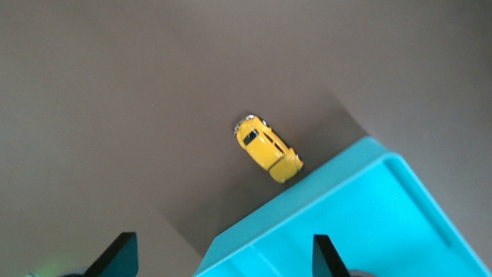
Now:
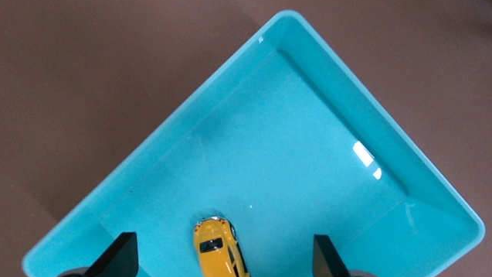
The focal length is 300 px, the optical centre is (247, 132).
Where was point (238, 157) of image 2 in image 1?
[324, 209]
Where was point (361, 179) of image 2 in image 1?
[414, 233]
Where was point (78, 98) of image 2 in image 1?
[207, 158]
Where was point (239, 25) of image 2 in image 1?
[339, 118]
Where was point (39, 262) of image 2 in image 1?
out of view
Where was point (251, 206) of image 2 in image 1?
hidden
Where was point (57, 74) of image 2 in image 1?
[192, 139]
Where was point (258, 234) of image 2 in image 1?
hidden
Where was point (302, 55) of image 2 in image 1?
[390, 159]
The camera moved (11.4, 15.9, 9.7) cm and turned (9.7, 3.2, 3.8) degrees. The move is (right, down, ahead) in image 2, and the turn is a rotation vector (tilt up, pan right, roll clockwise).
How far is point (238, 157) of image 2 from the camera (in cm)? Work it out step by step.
In image 1: (324, 209)
Lens distortion: small
With the camera's turn undone = (324, 209) rotated by (-9.7, -3.2, -3.8) degrees = (317, 260)
Parallax in y = 260 - 157 = 103 px
Pixels from centre = 260 - 132 = 128 px
Depth = (focal length · move down - pixels from centre · move ahead) / parallax = (300 · 15.9 - 128 · 9.7) / 103 = (4770 - 1241.6) / 103 = 3528.4 / 103 = 34.3 cm
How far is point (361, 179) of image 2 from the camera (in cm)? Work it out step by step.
In image 1: (414, 233)
Lens distortion: small
With the camera's turn undone = (414, 233) rotated by (-9.7, -3.2, -3.8) degrees = (412, 278)
Parallax in y = 278 - 179 = 99 px
Pixels from centre = 278 - 132 = 146 px
Depth = (focal length · move down - pixels from centre · move ahead) / parallax = (300 · 15.9 - 146 · 9.7) / 99 = (4770 - 1416.2) / 99 = 3353.8 / 99 = 33.9 cm
